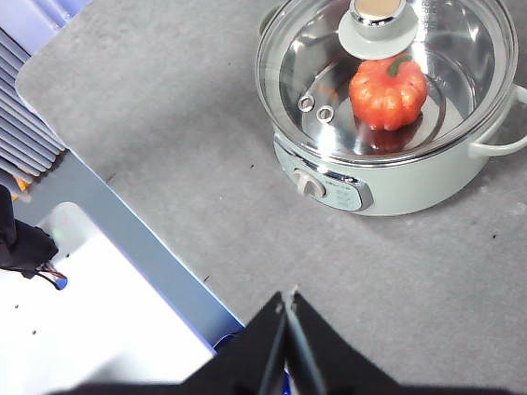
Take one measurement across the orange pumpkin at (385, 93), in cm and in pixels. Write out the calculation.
Real size ~ 7.5 cm
Edges: (351, 100), (426, 87)
Apparent size = sqrt((426 - 351)**2 + (100 - 87)**2) = 76 px
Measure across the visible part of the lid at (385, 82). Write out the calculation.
Real size ~ 23.7 cm
Edges: (257, 82), (511, 82)
Apparent size = 511 - 257 = 254 px
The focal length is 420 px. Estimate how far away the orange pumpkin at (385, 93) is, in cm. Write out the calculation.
Depth = focal length * real size / apparent size = 420 * 7.5 / 76 = 41.4 cm
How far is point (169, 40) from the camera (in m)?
0.678
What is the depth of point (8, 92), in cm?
142.7
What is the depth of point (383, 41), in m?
0.370
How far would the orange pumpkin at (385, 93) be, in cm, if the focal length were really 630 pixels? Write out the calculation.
Depth = focal length * real size / apparent size = 630 * 7.5 / 76 = 62.2 cm
